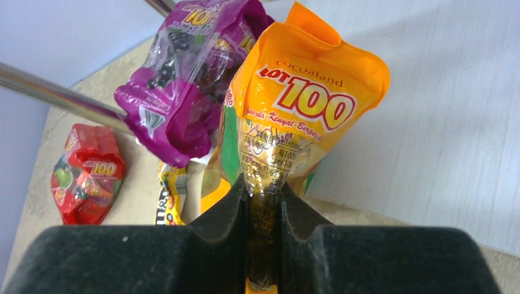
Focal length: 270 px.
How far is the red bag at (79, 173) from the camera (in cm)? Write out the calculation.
Actual span ≈ 11.1 cm
Edges: (55, 165), (120, 187)
Apparent span = √((120 − 55)² + (187 − 165)²) = 69 px
Depth = focal length × actual span ÷ apparent span = 270 × 11.1 ÷ 69 = 43.4 cm
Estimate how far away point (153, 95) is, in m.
0.273
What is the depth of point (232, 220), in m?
0.081
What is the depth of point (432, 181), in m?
0.174
